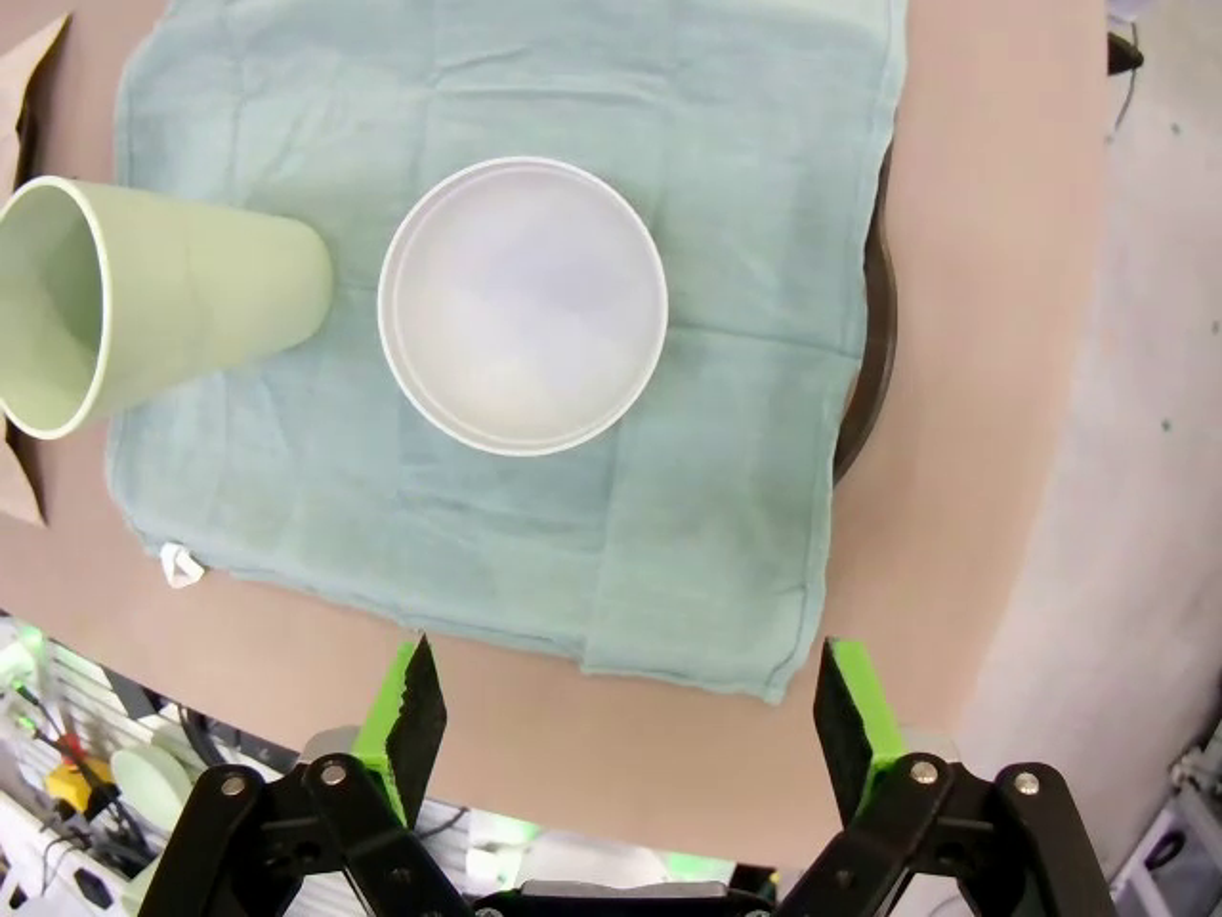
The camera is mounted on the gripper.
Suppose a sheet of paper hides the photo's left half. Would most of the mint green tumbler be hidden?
yes
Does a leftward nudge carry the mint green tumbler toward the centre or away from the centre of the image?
away from the centre
